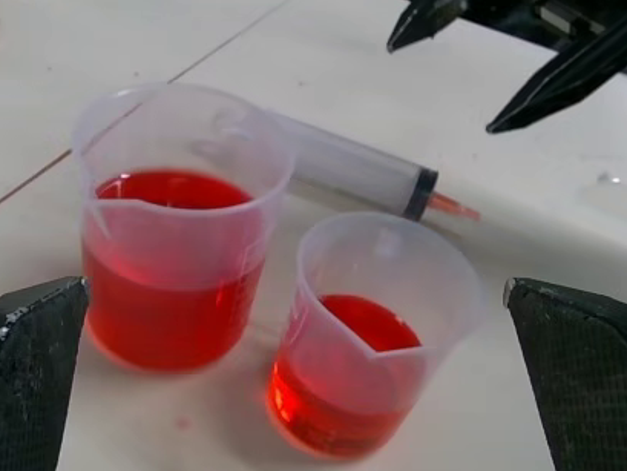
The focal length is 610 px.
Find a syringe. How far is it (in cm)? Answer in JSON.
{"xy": [364, 167], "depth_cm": 40.7}
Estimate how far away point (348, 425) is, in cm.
25.6
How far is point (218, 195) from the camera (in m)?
0.299
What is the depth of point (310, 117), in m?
0.472
